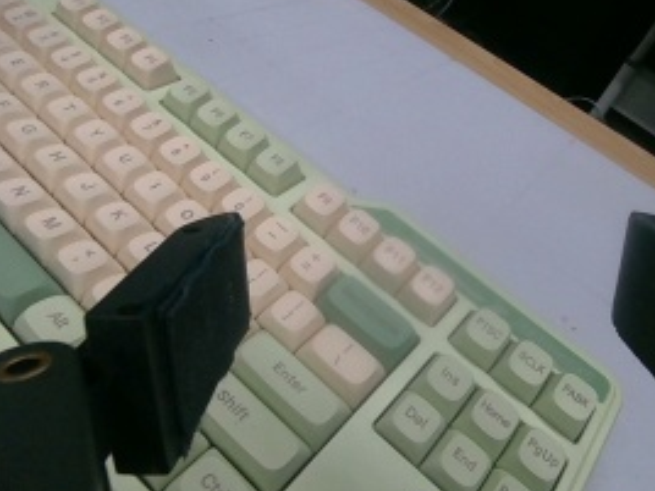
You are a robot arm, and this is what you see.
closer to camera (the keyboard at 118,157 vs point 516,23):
keyboard at 118,157
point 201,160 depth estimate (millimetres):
227
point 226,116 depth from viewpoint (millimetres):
242
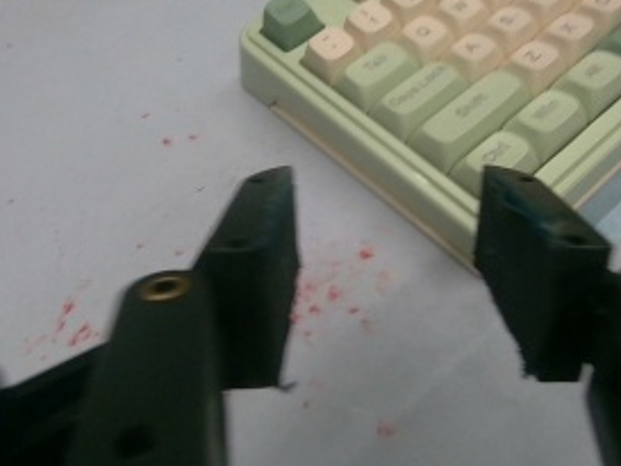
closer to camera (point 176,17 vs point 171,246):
point 171,246
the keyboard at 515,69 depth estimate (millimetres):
160
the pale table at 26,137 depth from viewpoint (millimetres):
250
